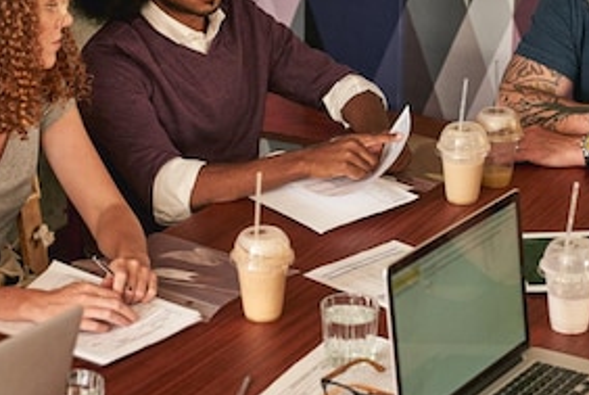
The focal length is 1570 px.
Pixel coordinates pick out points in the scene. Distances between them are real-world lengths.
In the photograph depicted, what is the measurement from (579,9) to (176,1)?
0.83 meters

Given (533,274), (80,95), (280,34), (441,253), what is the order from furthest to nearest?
(280,34) > (80,95) > (533,274) > (441,253)

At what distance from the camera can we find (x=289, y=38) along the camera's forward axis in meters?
3.39

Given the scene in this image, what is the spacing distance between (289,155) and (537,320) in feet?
2.29

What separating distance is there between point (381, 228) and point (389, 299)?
0.83 metres

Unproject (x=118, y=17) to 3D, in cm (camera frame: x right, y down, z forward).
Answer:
(-35, -36, 317)

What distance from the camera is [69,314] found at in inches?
69.0

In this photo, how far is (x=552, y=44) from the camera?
129 inches

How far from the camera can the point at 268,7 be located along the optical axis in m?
4.44

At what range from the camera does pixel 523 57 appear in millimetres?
3291

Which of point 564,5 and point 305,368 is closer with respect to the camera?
point 305,368

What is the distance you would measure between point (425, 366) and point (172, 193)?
3.43 ft

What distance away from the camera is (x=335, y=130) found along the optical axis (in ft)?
11.0

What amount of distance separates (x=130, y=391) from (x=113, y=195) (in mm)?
764

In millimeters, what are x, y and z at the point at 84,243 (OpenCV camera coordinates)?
(-429, 94, 3215)

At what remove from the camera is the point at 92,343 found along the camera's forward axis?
2186 mm

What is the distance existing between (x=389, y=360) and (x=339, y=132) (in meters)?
1.26

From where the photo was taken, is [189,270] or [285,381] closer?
[285,381]

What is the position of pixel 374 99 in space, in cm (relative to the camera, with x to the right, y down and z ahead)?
(17, -21, 331)

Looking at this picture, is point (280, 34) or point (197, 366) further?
point (280, 34)

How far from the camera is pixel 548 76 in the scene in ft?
10.6

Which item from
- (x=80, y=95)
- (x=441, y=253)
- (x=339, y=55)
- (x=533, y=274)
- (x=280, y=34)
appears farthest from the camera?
(x=339, y=55)

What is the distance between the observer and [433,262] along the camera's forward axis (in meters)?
1.93
